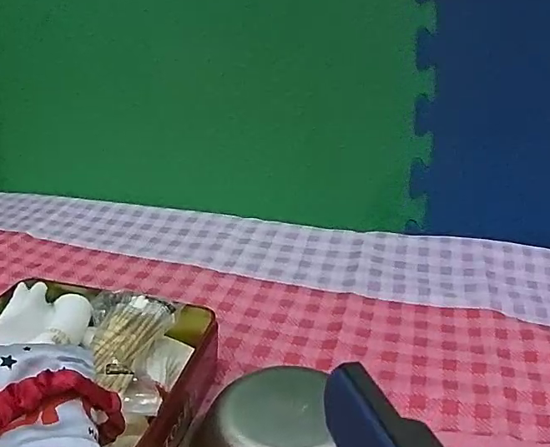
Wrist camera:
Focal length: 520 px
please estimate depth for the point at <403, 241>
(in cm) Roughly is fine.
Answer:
~58cm.
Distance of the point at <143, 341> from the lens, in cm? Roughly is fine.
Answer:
~32cm.
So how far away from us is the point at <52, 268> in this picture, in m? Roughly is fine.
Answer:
~0.52m.
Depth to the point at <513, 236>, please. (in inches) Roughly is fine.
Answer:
~23in.
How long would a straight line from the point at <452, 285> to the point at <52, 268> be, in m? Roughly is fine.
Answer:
~0.43m.
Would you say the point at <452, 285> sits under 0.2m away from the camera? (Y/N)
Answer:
N.
